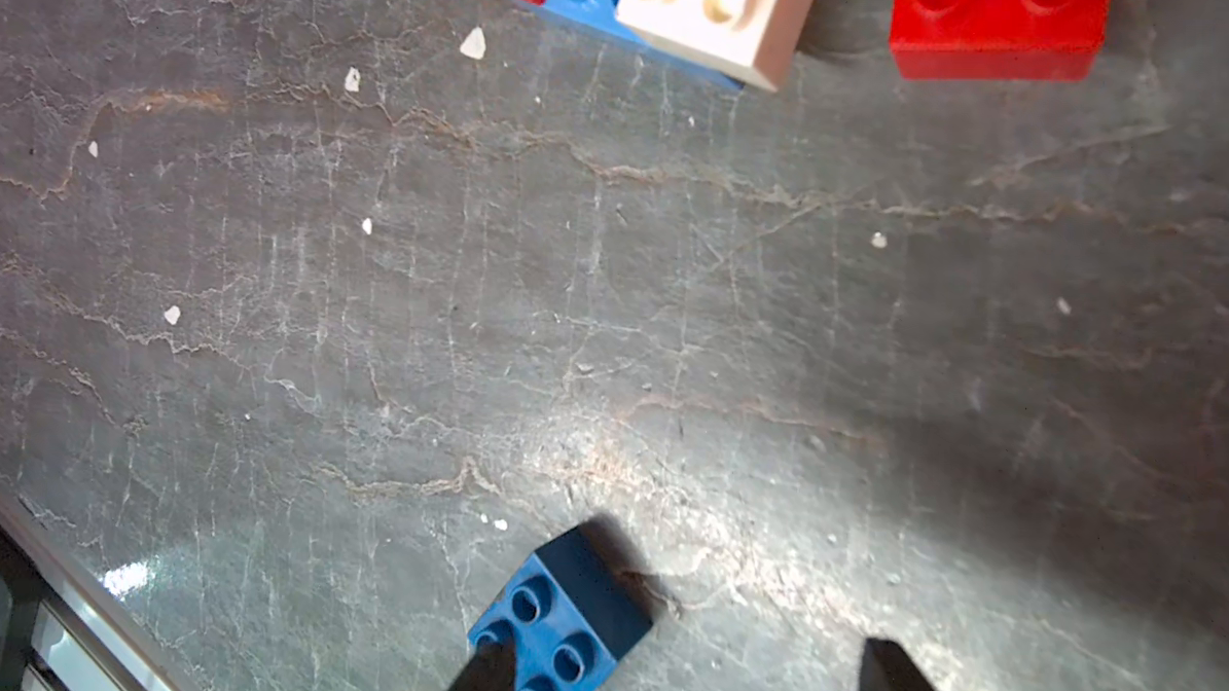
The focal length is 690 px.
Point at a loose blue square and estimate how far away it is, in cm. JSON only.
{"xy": [561, 630], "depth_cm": 16.7}
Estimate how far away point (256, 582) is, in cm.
23.9
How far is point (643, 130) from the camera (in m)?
0.179
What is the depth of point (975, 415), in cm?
14.7
